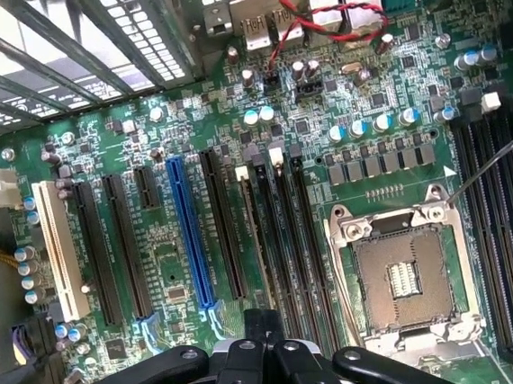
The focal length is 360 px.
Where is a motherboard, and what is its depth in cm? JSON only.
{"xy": [286, 186], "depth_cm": 20.6}
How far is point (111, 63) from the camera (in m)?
0.171
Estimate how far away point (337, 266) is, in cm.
21.0
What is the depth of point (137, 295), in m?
0.215
